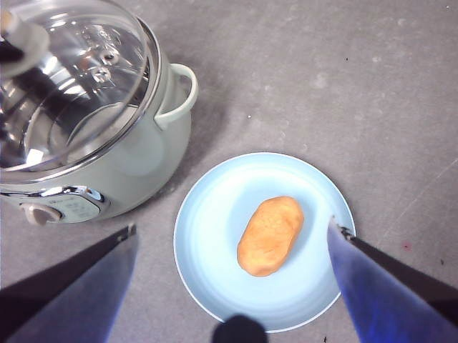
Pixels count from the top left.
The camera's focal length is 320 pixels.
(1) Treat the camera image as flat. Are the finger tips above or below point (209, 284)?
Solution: The finger tips appear above point (209, 284) in the camera image.
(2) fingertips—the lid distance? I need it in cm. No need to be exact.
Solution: It measures 40cm.
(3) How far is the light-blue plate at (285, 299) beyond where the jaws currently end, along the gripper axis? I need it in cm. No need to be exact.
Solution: Roughly 15cm.
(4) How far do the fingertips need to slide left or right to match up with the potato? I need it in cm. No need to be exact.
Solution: It comes to 4cm right.
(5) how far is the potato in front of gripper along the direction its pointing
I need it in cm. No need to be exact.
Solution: 16cm forward.
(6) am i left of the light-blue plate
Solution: yes
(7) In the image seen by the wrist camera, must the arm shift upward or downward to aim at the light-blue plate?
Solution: Shift down.
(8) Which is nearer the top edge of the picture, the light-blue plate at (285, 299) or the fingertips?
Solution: The fingertips are nearer the top of the picture than the light-blue plate at (285, 299).
